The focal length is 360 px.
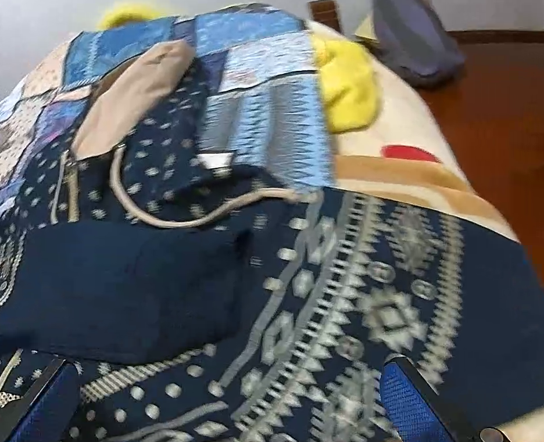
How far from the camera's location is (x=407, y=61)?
1.226m

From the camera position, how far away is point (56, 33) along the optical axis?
1.208 m

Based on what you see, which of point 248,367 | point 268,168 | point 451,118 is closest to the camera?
point 248,367

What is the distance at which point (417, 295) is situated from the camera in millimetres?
193

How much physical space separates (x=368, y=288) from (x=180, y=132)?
0.226m

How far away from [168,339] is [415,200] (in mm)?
200

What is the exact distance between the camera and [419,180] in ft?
0.953

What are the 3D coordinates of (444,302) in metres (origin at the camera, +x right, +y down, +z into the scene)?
(0.103, 0.046, 0.191)

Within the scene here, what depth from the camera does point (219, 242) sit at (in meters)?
0.242

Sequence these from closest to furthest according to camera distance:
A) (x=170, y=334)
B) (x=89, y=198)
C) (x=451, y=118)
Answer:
1. (x=170, y=334)
2. (x=89, y=198)
3. (x=451, y=118)

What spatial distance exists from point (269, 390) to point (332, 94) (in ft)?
1.049

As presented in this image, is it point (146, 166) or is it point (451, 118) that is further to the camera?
point (451, 118)

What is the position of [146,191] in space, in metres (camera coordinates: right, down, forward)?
(-0.113, -0.028, 0.311)

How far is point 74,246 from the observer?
0.294 metres

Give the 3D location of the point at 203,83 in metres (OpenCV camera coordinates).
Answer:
(-0.084, -0.180, 0.435)

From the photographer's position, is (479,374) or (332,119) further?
(332,119)

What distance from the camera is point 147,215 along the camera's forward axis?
0.952 feet

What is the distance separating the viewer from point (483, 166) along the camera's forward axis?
3.243 ft

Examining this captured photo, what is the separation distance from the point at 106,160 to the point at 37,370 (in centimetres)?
21.2

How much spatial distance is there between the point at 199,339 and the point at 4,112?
78.4 centimetres

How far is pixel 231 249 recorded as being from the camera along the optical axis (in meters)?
0.236

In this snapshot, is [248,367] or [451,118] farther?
[451,118]

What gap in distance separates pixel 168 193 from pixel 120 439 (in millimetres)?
190
